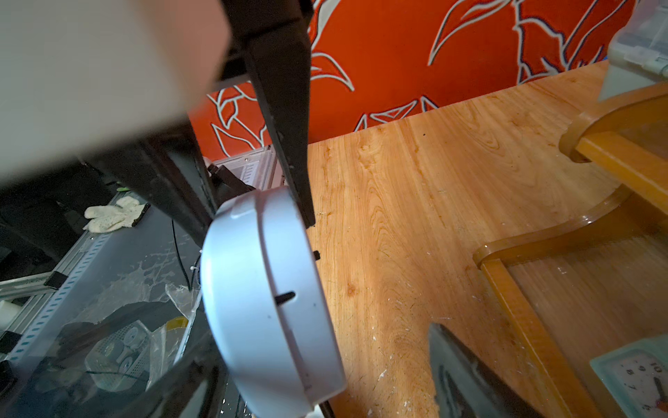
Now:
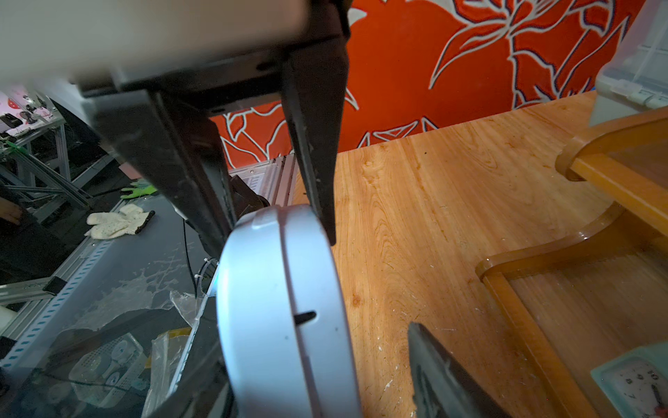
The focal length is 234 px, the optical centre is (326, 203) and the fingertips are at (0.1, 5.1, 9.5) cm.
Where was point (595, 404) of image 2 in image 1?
[593, 394]
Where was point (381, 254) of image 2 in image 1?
[377, 242]
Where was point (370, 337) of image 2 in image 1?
[364, 326]
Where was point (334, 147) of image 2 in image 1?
[303, 134]
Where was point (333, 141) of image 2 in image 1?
[302, 128]
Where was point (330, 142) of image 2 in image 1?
[298, 130]
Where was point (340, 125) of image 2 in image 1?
[308, 112]
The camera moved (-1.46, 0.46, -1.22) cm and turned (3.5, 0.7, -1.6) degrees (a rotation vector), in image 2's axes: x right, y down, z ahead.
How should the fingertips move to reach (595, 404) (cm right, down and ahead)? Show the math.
Same point in image 1: (593, 394)
Lens distortion: small
Corrected for the turn = (593, 394) rotated by (-3.5, -0.7, 1.6) degrees = (595, 424)
Disparity in y = 424 - 404 = 20 px
Pixels from centre = 424 - 203 = 221 px
Depth = (focal length * move down - pixels from centre * move ahead) / disparity = (234 * 0.46 - 221 * (-1.22)) / 20 = (107.64 - (-269.62)) / 20 = 377.26 / 20 = 18.9 cm
Right of the camera: about 21.7 cm
Down from the camera: about 15.1 cm
From the fingertips = (right, down, depth) - fingertips = (21.7, 15.1, 18.9) - (0.1, 5.1, 9.5) = (21.6, 10.0, 9.4) cm
Between the fingers? no
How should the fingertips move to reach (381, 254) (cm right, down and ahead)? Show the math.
Same point in image 1: (377, 242)
Lens distortion: small
Corrected for the turn = (377, 242) rotated by (-3.5, -0.7, 1.6) degrees = (373, 258)
Disparity in x = 373 - 381 = -8 px, too small to triangulate
Estimated depth: about 34.5 cm
Right of the camera: about 8.1 cm
Down from the camera: about 7.0 cm
From the fingertips = (right, down, depth) - fingertips = (8.1, 7.0, 34.5) - (0.1, 5.1, 9.5) = (8.0, 1.9, 25.0) cm
Between the fingers? no
